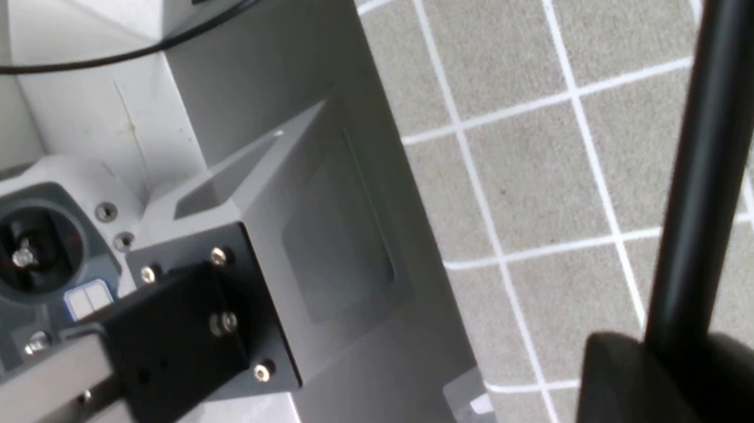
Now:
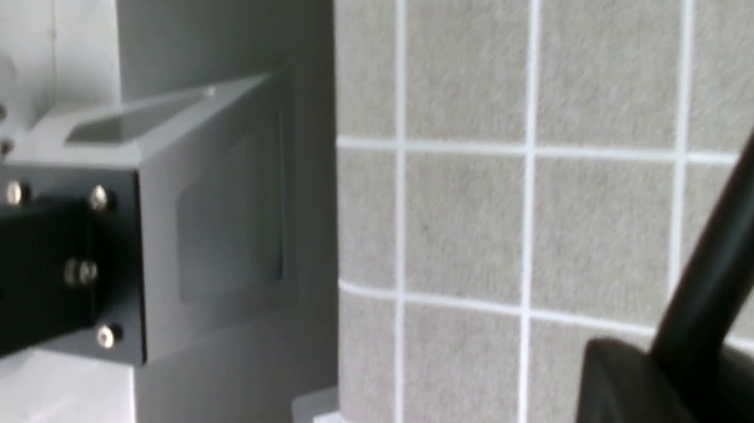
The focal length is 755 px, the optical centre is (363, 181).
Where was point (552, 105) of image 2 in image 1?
[580, 47]
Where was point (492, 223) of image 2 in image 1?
[561, 169]
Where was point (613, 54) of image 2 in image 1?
out of view
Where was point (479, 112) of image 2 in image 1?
[517, 75]
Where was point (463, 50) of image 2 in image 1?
[485, 25]
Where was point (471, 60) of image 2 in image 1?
[494, 32]
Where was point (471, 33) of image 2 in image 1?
[486, 8]
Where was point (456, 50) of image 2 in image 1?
[478, 27]
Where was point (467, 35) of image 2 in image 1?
[484, 11]
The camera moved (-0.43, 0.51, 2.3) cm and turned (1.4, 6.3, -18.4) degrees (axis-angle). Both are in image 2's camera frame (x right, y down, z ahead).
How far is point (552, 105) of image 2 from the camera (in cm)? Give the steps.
In image 1: (580, 47)
Lens distortion: small
Corrected for the turn = (580, 47) rotated by (-1.4, -6.3, 18.4) degrees = (520, 129)
Parallax in x = 520 - 552 = -32 px
Pixels from centre = 520 - 363 = 157 px
Depth = (focal length * move right - pixels from centre * move ahead) / parallax = (755 * (-0.43) - 157 * 2.3) / (-32) = (-324.65 - 361.1) / (-32) = -685.75 / (-32) = 21.4 cm
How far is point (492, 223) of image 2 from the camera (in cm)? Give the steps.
In image 1: (561, 169)
Lens distortion: small
Corrected for the turn = (561, 169) rotated by (-1.4, -6.3, 18.4) degrees = (467, 236)
Parallax in x = 467 - 492 = -25 px
Pixels from centre = 467 - 363 = 104 px
Depth = (focal length * move right - pixels from centre * move ahead) / parallax = (755 * (-0.43) - 104 * 2.3) / (-25) = (-324.65 - 239.2) / (-25) = -563.85 / (-25) = 22.6 cm
